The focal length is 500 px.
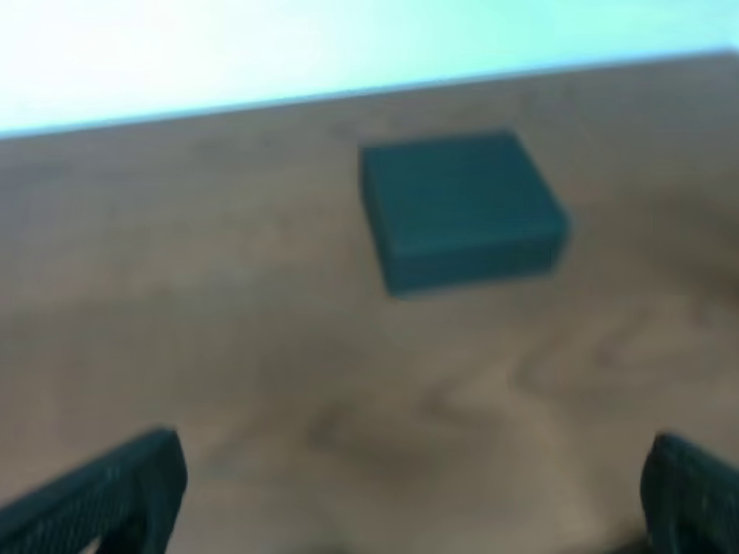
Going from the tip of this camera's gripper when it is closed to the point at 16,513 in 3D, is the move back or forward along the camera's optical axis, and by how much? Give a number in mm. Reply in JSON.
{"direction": "back", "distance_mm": 30}

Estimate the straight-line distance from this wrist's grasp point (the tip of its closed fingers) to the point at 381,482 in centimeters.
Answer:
36.7

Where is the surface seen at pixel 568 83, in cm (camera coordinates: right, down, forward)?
(35.7, -34.6, 86.5)

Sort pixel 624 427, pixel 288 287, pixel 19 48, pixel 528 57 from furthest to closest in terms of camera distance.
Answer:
pixel 528 57 → pixel 19 48 → pixel 288 287 → pixel 624 427

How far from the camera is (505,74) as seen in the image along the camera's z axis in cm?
88.7

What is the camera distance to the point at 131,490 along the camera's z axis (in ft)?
0.268

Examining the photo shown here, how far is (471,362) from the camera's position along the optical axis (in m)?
0.508

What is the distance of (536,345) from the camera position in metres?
0.519

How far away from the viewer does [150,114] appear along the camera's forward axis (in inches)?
31.31

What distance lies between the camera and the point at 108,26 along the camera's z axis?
0.713 metres

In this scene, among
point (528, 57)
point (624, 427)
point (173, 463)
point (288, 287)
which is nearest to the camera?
point (173, 463)

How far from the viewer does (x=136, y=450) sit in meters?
0.084

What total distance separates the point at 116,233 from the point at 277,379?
11.67 inches

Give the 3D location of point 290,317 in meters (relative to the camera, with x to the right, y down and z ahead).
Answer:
(-0.084, 0.044, 0.546)

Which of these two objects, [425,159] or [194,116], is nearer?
[425,159]

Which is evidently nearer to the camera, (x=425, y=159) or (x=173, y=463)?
(x=173, y=463)

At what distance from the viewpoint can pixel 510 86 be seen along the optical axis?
859 millimetres

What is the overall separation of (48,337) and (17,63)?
42.9 cm

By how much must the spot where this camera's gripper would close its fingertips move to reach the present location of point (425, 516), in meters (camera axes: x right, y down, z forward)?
(0.041, 0.167, 0.320)

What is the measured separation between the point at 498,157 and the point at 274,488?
43.4 cm

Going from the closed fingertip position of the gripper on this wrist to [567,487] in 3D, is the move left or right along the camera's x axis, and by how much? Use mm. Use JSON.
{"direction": "right", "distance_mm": 168}

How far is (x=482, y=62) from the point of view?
882 mm

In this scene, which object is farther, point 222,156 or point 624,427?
point 222,156

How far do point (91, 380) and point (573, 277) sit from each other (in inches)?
20.63

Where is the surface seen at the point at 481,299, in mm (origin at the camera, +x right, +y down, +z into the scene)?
(127, 25, 559)

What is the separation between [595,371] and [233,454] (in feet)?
1.182

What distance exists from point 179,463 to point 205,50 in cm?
78.8
